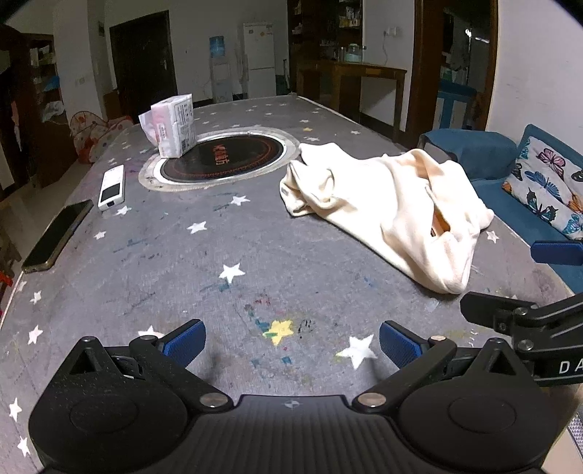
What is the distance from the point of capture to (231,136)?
554 mm

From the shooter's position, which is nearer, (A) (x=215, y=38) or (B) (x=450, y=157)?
(B) (x=450, y=157)

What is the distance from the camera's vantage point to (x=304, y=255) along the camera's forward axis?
0.256 m

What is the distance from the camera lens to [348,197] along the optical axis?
27.7 centimetres

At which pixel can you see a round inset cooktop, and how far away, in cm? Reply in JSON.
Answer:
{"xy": [222, 157], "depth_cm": 46.5}

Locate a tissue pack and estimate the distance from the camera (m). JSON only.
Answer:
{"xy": [173, 126], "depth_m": 0.437}

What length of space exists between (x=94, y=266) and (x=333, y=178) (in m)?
0.292

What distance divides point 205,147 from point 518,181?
138.0cm

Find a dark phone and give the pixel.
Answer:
[57, 235]

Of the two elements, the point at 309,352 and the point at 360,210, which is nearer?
the point at 309,352

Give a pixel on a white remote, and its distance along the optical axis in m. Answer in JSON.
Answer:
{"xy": [111, 188], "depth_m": 0.369}

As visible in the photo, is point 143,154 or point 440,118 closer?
point 143,154

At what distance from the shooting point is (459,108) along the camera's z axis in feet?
7.799

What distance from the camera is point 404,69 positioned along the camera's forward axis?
1.863 metres

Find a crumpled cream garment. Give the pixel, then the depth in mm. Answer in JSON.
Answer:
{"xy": [386, 208], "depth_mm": 270}

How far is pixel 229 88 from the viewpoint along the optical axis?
385.0 centimetres

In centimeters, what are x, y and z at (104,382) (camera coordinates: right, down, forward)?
(-5.2, 3.5, 5.5)

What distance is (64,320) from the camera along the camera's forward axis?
0.194m

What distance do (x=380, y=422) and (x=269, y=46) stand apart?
185.74 inches

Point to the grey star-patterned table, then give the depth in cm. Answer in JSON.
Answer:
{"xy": [226, 255], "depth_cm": 25.8}

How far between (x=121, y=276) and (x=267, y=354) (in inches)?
6.97

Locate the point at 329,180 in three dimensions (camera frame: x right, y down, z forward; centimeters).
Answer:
(4.0, -8.5, 29.1)

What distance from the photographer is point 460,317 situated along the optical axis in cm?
19.5
